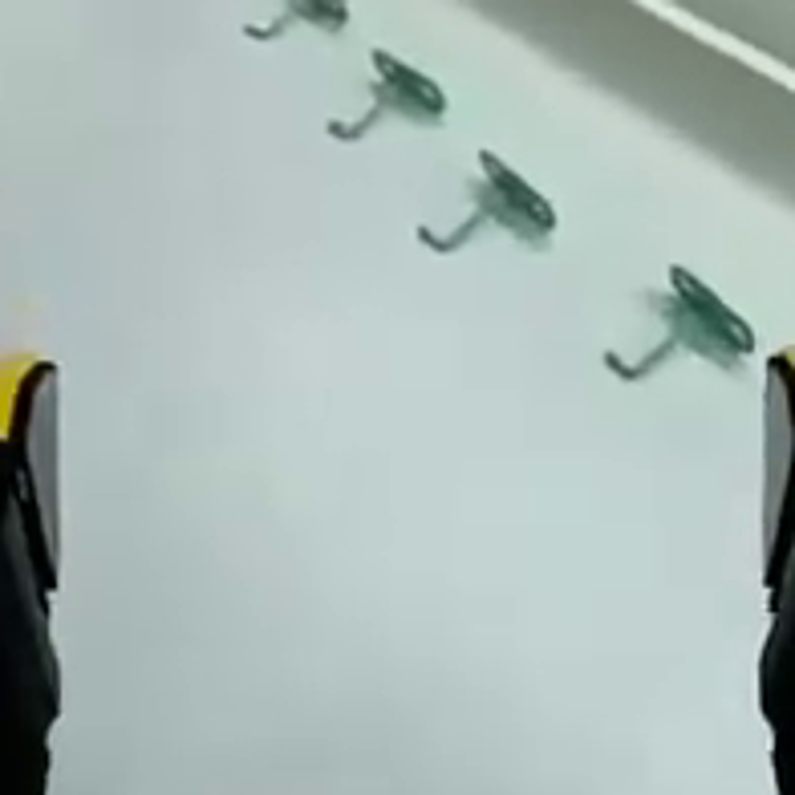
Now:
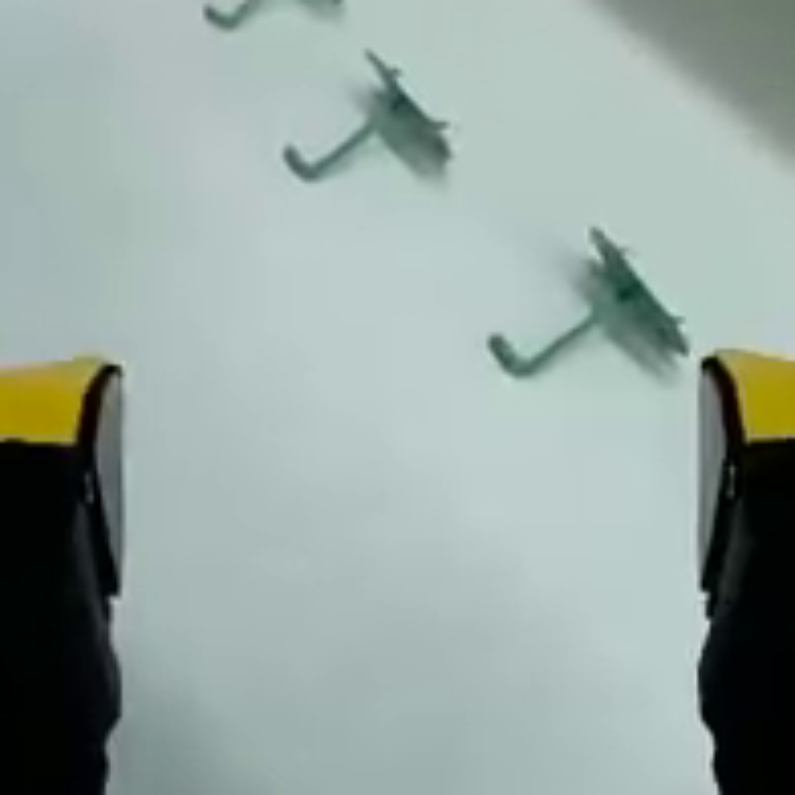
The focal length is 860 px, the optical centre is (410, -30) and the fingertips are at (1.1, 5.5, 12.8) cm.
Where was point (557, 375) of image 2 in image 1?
[658, 377]
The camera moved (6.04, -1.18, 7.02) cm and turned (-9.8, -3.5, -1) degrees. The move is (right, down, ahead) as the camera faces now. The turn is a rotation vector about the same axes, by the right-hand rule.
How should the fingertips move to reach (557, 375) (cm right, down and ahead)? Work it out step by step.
Match in image 1: (658, 377)
Lens distortion: too large to triangulate
Estimated depth: about 20.7 cm
Right of the camera: about 3.9 cm
Down from the camera: about 10.7 cm
From the fingertips = (right, down, depth) - fingertips = (3.9, 10.7, 20.7) - (1.1, 5.5, 12.8) = (2.8, 5.2, 7.9) cm
Between the fingers? no
